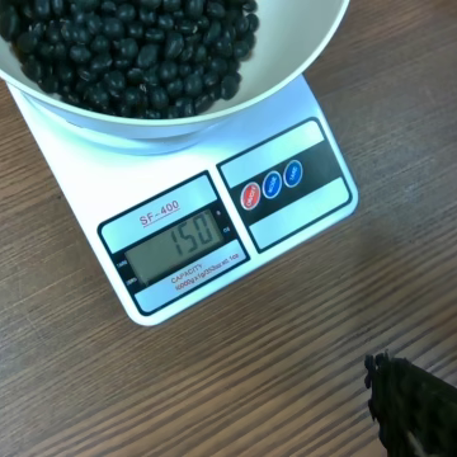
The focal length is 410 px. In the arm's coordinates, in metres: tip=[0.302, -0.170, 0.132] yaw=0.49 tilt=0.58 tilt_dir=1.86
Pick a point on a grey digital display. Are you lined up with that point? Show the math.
Grey digital display: pixel (192, 239)
Where the gripper would land: (157, 318)
Offset right in the image ≈ 0.019 m
Offset up in the image ≈ 0.042 m
Image right, in the arm's axes = (cos(yaw), sin(yaw)) = (cos(0.49), sin(0.49)) = (0.882, 0.471)
Image up, in the arm's axes = (-sin(yaw), cos(yaw)) = (-0.471, 0.882)
Move = offset right · image right + offset up · image up = 0.019 · (0.882, 0.471) + 0.042 · (-0.471, 0.882) = (-0.003, 0.046) m
New position = tip + move = (0.302, -0.170) + (-0.003, 0.046) = (0.299, -0.124) m
Length of the move = √((-0.003)² + 0.046²) = 0.046 m
Lined up (within 0.02 m)? 0.046 ≥ 0.02, so no
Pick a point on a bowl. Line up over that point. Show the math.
Bowl: pixel (298, 20)
Where the gripper would land: (157, 318)
Offset right in the image ≈ 0.060 m
Offset up in the image ≈ 0.137 m
Image right, in the arm's axes = (cos(yaw), sin(yaw)) = (cos(0.49), sin(0.49)) = (0.882, 0.471)
Image up, in the arm's axes = (-sin(yaw), cos(yaw)) = (-0.471, 0.882)
Move = offset right · image right + offset up · image up = 0.060 · (0.882, 0.471) + 0.137 · (-0.471, 0.882) = (-0.012, 0.149) m
New position = tip + move = (0.302, -0.170) + (-0.012, 0.149) = (0.290, -0.021) m
Length of the move = √((-0.012)² + 0.149²) = 0.149 m
Lined up already (within 0.02 m)? 0.149 ≥ 0.02, so no
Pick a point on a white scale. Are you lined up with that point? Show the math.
White scale: pixel (192, 213)
Where the gripper would land: (157, 318)
Offset right in the image ≈ 0.018 m
Offset up in the image ≈ 0.056 m
Image right, in the arm's axes = (cos(yaw), sin(yaw)) = (cos(0.49), sin(0.49)) = (0.882, 0.471)
Image up, in the arm's axes = (-sin(yaw), cos(yaw)) = (-0.471, 0.882)
Move = offset right · image right + offset up · image up = 0.018 · (0.882, 0.471) + 0.056 · (-0.471, 0.882) = (-0.011, 0.058) m
New position = tip + move = (0.302, -0.170) + (-0.011, 0.058) = (0.291, -0.112) m
Length of the move = √((-0.011)² + 0.058²) = 0.059 m
Lined up (within 0.02 m)? 0.059 ≥ 0.02, so no
